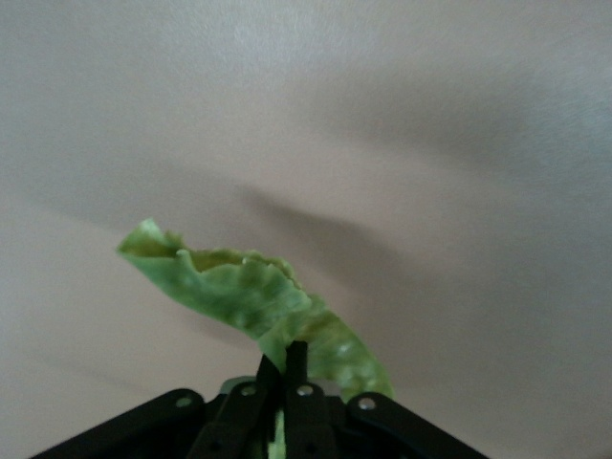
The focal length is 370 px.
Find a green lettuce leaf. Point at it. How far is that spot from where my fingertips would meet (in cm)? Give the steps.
Where the fingertips would meet: at (285, 373), depth: about 16.4 cm
Green lettuce leaf: at (250, 291), depth: about 15.0 cm
Forward = object depth - fingertip depth = 15.0 - 16.4 = -1.4 cm
Right of the fingertips: about -1.4 cm
Down from the fingertips: about -3.9 cm
Distance = sqrt(forward^2 + right^2 + down^2) = sqrt((-1.4)^2 + (-1.4)^2 + (-3.9)^2) = 4.4 cm
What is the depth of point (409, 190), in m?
0.203
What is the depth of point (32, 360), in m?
0.311
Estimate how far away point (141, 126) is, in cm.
21.1
